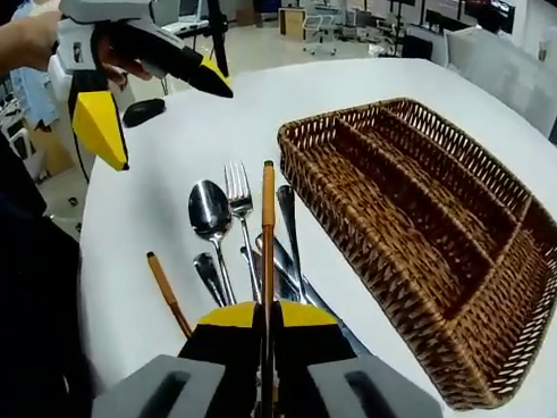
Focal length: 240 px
[INFO] greater camera distance (the wooden-handled utensil near (268, 230), the point at (347, 28)): The point at (347, 28).
[INFO] the point at (414, 214) depth from viewpoint: 22 cm.
[INFO] the basket near (365, 267) depth: 18 cm.
[INFO] the point at (382, 136)/the point at (305, 236) closer to camera: The point at (305, 236).
